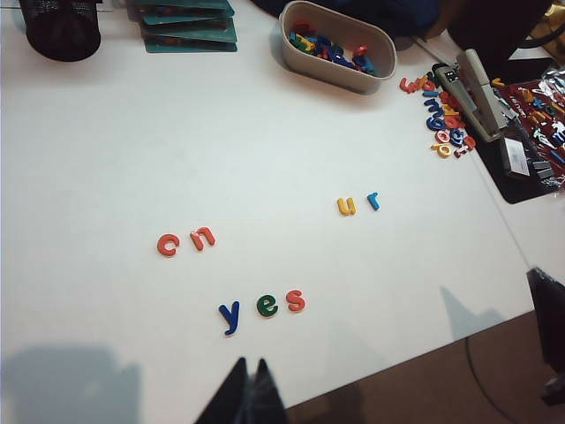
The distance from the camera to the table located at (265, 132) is 555 millimetres.
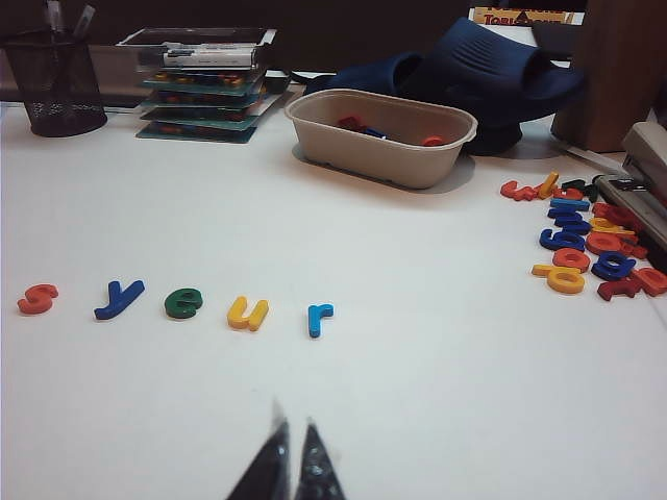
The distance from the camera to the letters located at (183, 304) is 310 millimetres.
